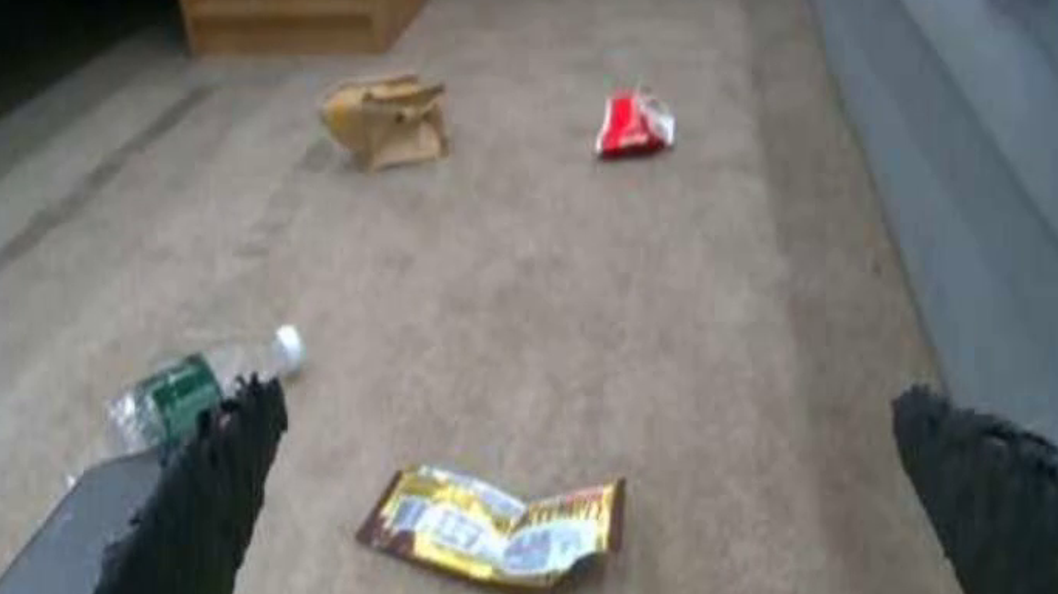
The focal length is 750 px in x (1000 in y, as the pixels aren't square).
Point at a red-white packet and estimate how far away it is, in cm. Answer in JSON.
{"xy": [634, 124], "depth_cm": 108.6}
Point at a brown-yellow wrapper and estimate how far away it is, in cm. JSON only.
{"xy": [495, 531], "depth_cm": 57.3}
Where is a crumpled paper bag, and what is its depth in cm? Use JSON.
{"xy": [387, 119], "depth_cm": 106.1}
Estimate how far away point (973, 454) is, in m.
0.10
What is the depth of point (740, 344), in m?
0.74
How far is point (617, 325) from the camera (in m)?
0.78
